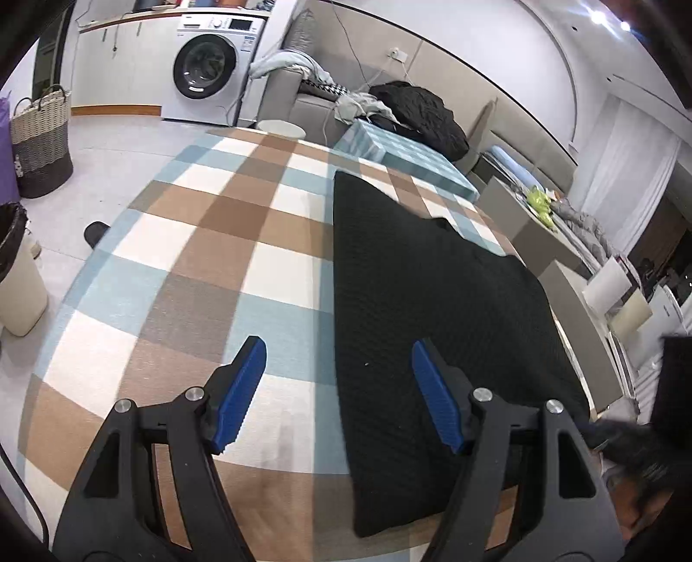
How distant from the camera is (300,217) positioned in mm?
300

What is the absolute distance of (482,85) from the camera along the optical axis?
2.291 meters

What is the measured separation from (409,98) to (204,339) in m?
2.289

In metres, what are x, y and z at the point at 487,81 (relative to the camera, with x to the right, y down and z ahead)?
(1.820, -2.330, 2.230)

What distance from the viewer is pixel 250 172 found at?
0.338 meters

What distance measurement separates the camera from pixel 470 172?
2719 mm

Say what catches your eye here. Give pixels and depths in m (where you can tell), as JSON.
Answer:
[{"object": "checked tablecloth", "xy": [207, 259], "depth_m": 0.211}, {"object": "wicker basket", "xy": [41, 143]}, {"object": "checked stool", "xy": [402, 156], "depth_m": 1.165}, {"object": "bin", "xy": [17, 276]}, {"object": "black knit garment", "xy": [432, 294], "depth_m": 0.253}, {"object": "washing machine", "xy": [207, 65], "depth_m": 1.430}]

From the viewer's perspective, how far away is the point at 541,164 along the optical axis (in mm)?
2863

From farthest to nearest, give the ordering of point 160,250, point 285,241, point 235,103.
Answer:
point 235,103 > point 285,241 > point 160,250

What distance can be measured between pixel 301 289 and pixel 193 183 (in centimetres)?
19.5

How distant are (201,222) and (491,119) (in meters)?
3.598

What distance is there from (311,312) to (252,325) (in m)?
0.049

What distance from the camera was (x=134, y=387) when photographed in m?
0.118

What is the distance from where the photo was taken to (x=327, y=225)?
0.307 meters

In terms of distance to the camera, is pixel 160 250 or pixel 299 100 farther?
pixel 299 100

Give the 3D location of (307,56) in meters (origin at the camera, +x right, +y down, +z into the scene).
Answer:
(-0.211, -1.525, 1.419)

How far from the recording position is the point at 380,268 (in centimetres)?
25.1

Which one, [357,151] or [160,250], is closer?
[160,250]
